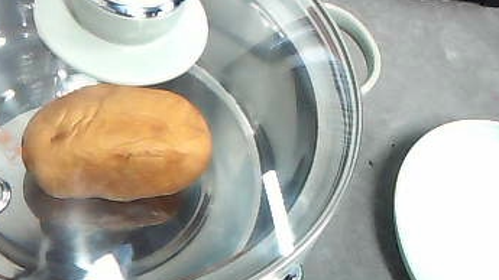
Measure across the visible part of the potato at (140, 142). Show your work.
Actual size ≈ 9.2 cm
Edge pixels: (23, 142), (210, 142)
Size in the image = 210 − 23 = 187 px
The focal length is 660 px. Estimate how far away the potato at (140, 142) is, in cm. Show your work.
Depth = focal length × actual size ÷ size in the image = 660 × 9.2 ÷ 187 = 32.5 cm
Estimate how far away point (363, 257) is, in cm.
45.2
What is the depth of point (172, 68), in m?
0.27
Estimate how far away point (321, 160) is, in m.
0.32
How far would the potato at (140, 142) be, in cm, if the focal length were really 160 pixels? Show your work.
Depth = focal length × actual size ÷ size in the image = 160 × 9.2 ÷ 187 = 7.9 cm
